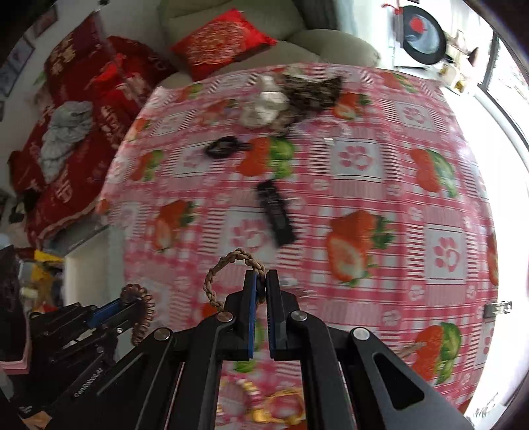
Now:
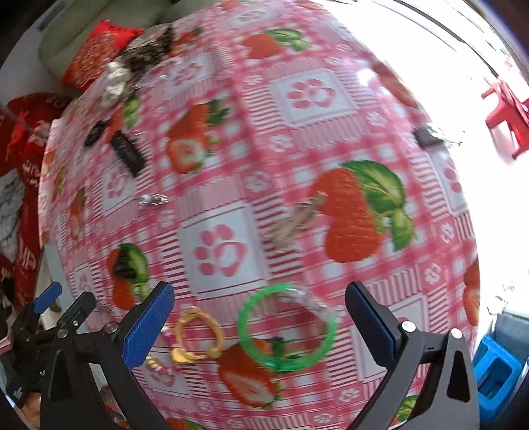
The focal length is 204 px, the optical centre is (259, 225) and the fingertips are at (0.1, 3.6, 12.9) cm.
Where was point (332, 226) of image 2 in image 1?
[416, 362]
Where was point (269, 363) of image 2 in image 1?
out of view
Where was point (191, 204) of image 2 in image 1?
[336, 312]
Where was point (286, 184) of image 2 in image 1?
[407, 327]
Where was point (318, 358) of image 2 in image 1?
out of view
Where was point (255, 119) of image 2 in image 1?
[409, 262]
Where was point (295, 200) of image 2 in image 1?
[406, 340]
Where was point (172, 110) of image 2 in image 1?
[336, 197]
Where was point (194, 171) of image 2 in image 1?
[348, 284]
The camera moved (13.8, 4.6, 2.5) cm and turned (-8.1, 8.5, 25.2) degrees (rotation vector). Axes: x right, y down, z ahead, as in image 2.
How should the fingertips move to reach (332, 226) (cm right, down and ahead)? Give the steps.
Same point in image 1: (416, 362)
Lens distortion: too large to triangulate
Depth ≈ 15.1 cm
Right of the camera ≈ 5.7 cm
Down from the camera ≈ 0.1 cm
Offset = (right, down, depth) − fingertips = (5.7, 0.1, 15.1) − (0.1, 3.6, 12.9) = (5.6, -3.5, 2.2) cm
If I closed now, would that point be between the fingertips? no
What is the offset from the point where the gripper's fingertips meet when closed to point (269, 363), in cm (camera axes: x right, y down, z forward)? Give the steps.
Same point in image 1: out of view, so can't triangulate
Depth ≈ 14.4 cm
Right of the camera ≈ 0.9 cm
Down from the camera ≈ 11.6 cm
Offset = (right, down, depth) − fingertips = (0.9, 11.6, 14.4) − (0.1, 3.6, 12.9) = (0.8, 8.0, 1.5) cm
If I closed now, would that point be between the fingertips? no
